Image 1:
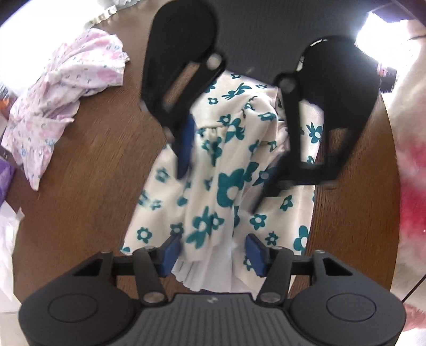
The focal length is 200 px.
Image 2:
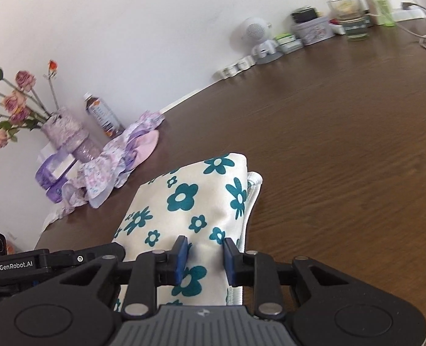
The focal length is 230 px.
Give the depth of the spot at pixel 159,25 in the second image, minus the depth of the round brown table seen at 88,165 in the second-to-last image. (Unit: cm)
33.3 centimeters
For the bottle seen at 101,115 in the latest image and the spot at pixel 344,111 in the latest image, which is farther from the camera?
The bottle seen at 101,115 in the latest image
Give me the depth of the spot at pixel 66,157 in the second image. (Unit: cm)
59.9 centimeters
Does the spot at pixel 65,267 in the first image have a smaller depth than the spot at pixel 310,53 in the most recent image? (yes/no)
Yes
